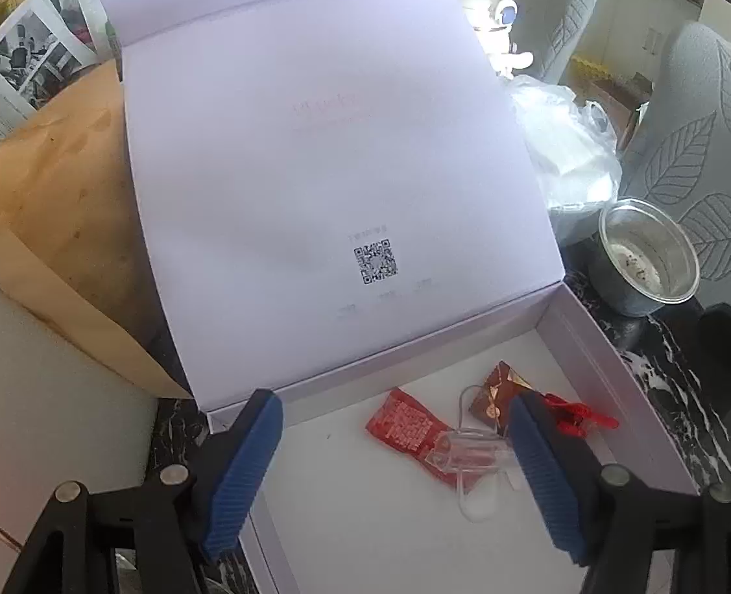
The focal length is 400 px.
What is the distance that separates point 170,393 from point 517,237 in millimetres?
242

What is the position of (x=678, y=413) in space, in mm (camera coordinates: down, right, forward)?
(90, 230, 220)

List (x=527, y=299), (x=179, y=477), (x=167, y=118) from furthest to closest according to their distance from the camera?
(x=527, y=299)
(x=167, y=118)
(x=179, y=477)

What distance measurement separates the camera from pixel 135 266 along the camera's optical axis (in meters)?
0.222

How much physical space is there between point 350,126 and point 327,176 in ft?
0.100

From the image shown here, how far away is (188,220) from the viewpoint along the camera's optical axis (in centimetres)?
18.3

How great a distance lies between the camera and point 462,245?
207 mm

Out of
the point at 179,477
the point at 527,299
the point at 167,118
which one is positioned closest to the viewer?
the point at 179,477

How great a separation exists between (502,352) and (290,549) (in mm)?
185

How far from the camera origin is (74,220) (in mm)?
172

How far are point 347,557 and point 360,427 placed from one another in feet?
0.265

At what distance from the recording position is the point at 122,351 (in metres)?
0.195

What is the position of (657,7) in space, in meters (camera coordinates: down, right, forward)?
(-1.433, 1.396, 1.156)

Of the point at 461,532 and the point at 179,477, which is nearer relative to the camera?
the point at 179,477

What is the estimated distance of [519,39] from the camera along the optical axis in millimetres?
401

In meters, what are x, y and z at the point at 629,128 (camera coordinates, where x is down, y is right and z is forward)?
(-0.788, 1.211, 1.431)

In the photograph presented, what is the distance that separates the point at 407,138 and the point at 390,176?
0.96 inches

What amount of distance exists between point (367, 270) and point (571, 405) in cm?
14.1

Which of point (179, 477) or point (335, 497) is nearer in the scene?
point (179, 477)

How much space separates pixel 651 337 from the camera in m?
0.257

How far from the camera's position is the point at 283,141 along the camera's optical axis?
0.191 metres

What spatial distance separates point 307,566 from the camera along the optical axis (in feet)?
0.616

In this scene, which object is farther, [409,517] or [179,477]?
[409,517]
